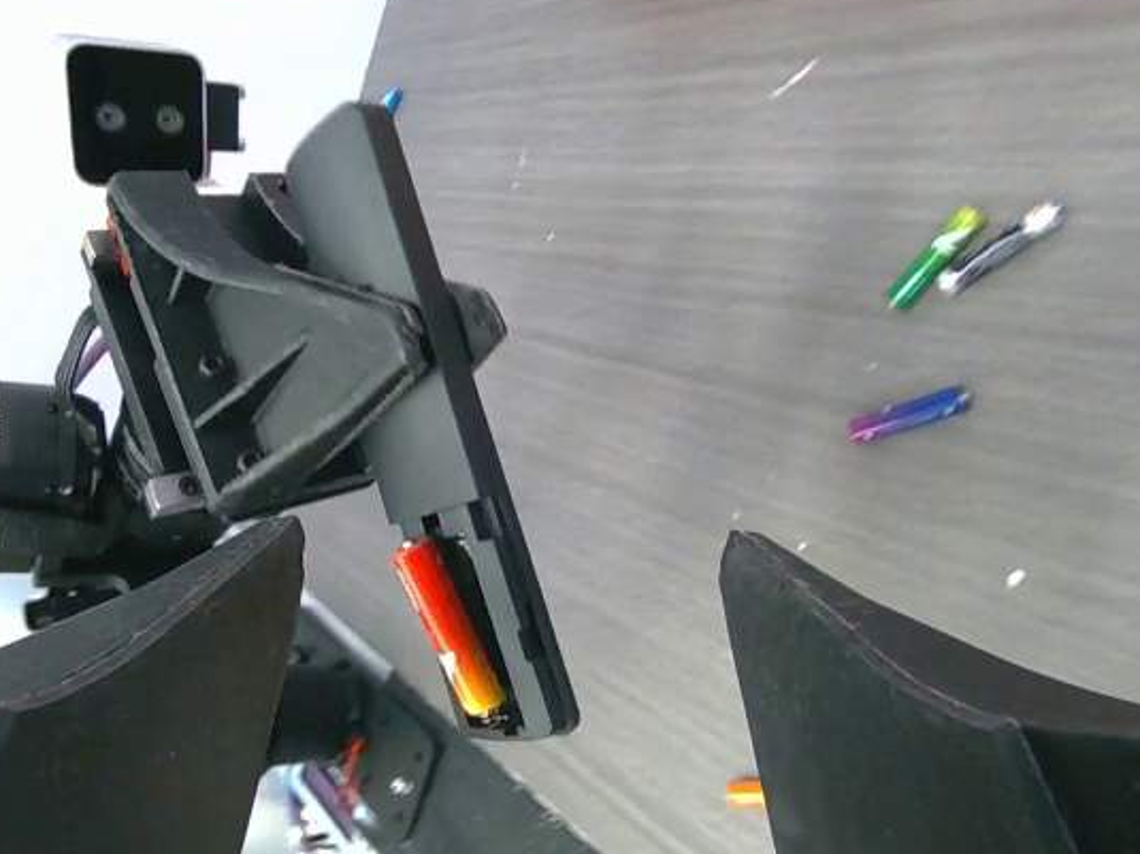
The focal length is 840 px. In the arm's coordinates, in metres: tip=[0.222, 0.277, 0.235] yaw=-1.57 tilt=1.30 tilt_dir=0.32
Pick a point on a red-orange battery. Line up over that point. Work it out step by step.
Red-orange battery: at (425, 573)
Going straight down, the gripper lands at: (982, 614)
Error right in the picture ≈ -0.046 m
Error up in the picture ≈ 0.000 m
Picture right, in the arm's axes = (cos(yaw), sin(yaw)) = (cos(-1.57), sin(-1.57)) = (0.001, -1.000)
Picture up, in the arm's axes = (-sin(yaw), cos(yaw)) = (1.000, 0.001)
Move = error right × picture right + error up × picture up = -0.046 × (0.001, -1.000) + 0.000 × (1.000, 0.001) = (0.000, 0.046) m
Goal = tip + move = (0.222, 0.277) + (0.000, 0.046) = (0.222, 0.323) m
Length of the move = √(0.000² + 0.046²) = 0.046 m
Lined up already (within 0.02 m)? 0.046 ≥ 0.02, so no
